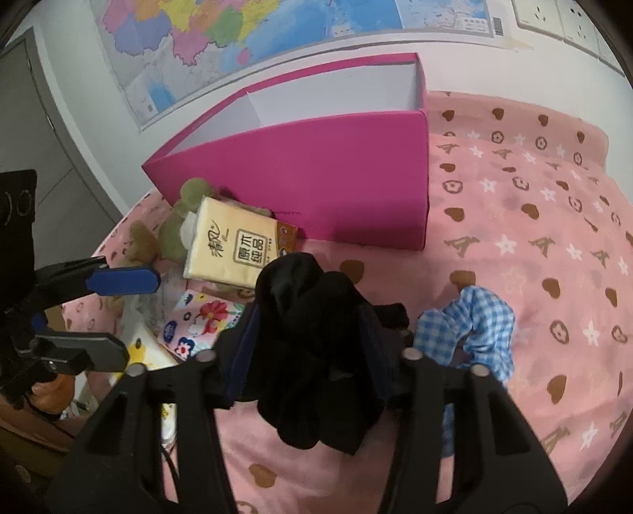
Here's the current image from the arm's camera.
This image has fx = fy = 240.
### Quick one: depth of the blue checked cloth near (x=470, y=327) (centimetres)? A rough figure will do. Digits only.
10

### The point at (x=288, y=233) and the point at (x=220, y=314): which of them is farther from the lens?
point at (x=288, y=233)

### Need the camera-distance difference: the point at (x=154, y=325) minus the beige tissue pack near (x=237, y=245). [centimetres] A rough figure will do. Digits only.
3

### How far does the beige tissue pack near (x=237, y=245) sit from the point at (x=376, y=176) (centimetres)? A rough figure will do. Digits only.
10

### Between the open magenta box near (x=317, y=178) and the point at (x=246, y=182), what's closest to the camera?
open magenta box near (x=317, y=178)

